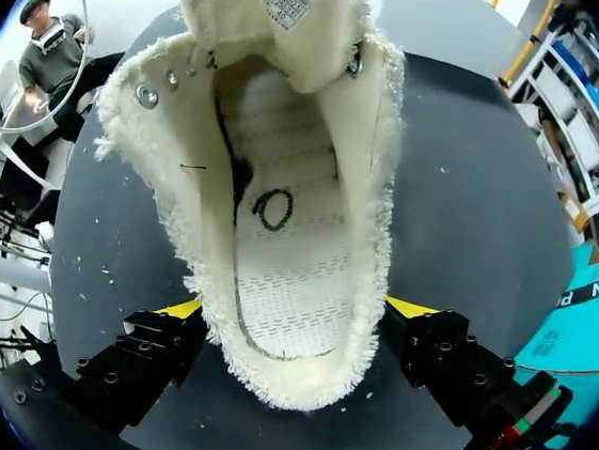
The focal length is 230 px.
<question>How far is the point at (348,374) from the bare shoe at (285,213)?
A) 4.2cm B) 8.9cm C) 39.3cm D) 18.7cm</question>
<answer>B</answer>
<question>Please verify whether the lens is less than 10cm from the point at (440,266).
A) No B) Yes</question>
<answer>A</answer>
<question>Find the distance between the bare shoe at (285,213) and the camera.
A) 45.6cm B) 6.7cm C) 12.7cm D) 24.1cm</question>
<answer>C</answer>
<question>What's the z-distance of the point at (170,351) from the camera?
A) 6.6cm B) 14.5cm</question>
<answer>A</answer>
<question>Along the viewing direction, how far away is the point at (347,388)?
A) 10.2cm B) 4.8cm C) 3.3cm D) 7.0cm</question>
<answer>D</answer>
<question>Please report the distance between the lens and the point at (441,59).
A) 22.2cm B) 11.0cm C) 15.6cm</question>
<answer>A</answer>
